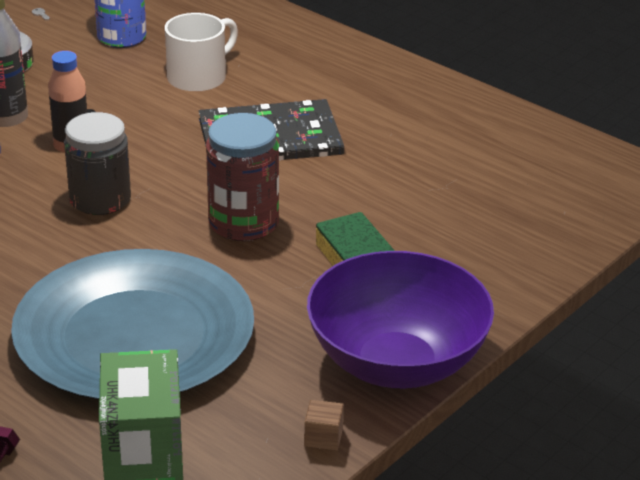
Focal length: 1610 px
Could you estimate how far the jar seen at column 243, row 177 is from the camera?
around 6.1 feet

At what distance from the camera does the block seen at column 323, row 425 appear?
around 5.3 feet

Estimate, in the real 3D scene, the distance from the jar seen at column 243, row 177 to the bowl seen at column 399, row 317.
around 0.8 feet

Please verify whether the lens is less than 2.8 feet from the bowl seen at column 399, row 317.
no

Between pixel column 172, row 323 and pixel column 469, row 100, what's closest to the camera?
pixel column 172, row 323

What's the depth of pixel column 378, row 192 in this frame?
around 6.6 feet

How far is pixel column 74, row 351 from me, looking through this camera?
around 5.7 feet

Is pixel column 243, row 35 set back farther from the camera than pixel column 217, row 290?
yes

